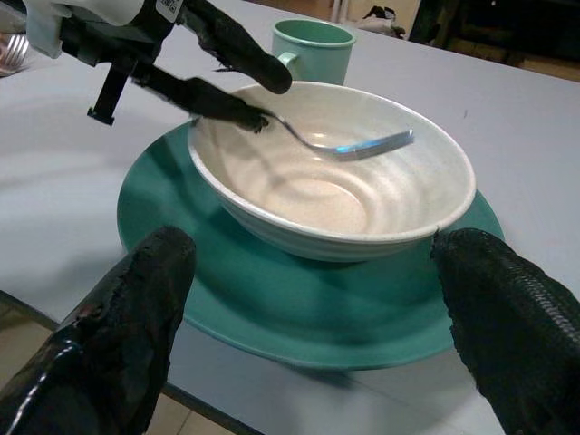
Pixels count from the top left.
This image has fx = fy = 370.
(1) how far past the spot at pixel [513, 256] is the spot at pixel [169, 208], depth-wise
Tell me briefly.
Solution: Estimated 5.8 in.
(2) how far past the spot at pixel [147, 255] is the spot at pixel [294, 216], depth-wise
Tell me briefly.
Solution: Estimated 6.3 in.
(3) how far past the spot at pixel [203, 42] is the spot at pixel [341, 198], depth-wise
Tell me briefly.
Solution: Estimated 1.9 in.
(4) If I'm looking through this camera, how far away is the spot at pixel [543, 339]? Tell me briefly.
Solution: The spot at pixel [543, 339] sits about 2.5 in away.
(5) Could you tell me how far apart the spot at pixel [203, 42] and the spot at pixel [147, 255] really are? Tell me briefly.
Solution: Estimated: 6.6 in.
